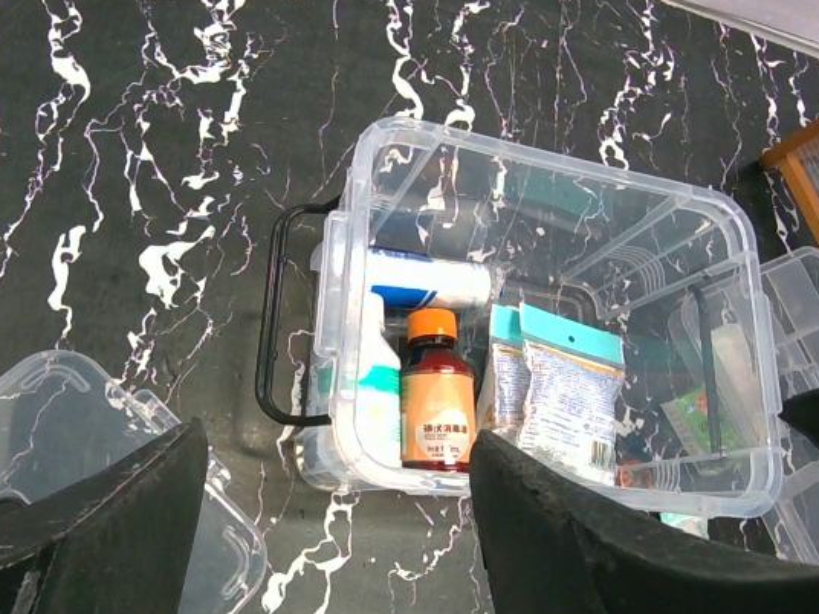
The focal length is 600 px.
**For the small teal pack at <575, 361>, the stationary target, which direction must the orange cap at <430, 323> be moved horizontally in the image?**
right

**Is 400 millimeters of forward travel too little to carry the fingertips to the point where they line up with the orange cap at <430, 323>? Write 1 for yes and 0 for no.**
0

